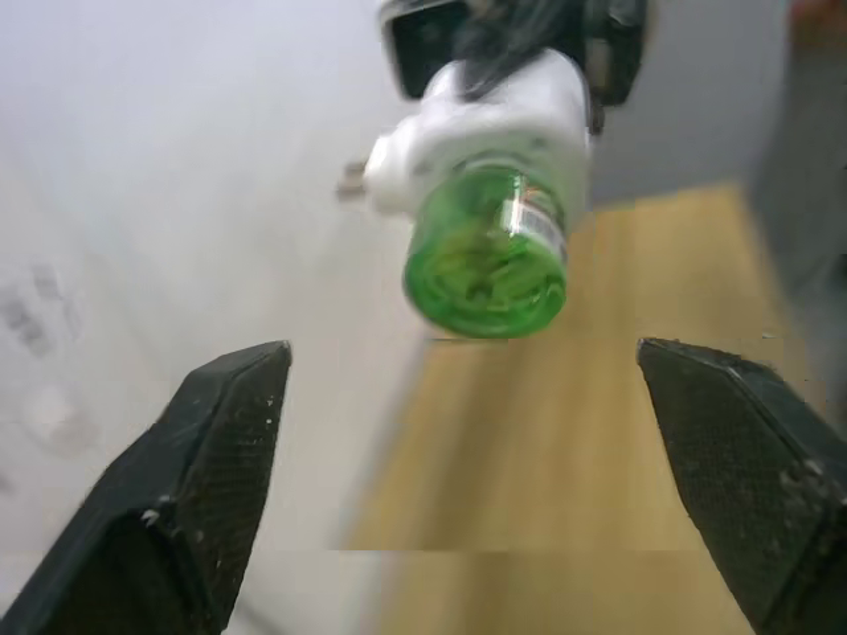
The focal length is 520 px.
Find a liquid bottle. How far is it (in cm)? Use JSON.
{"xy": [485, 262], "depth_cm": 13.2}
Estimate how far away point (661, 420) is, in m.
0.096
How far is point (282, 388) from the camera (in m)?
0.097
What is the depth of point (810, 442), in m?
0.062
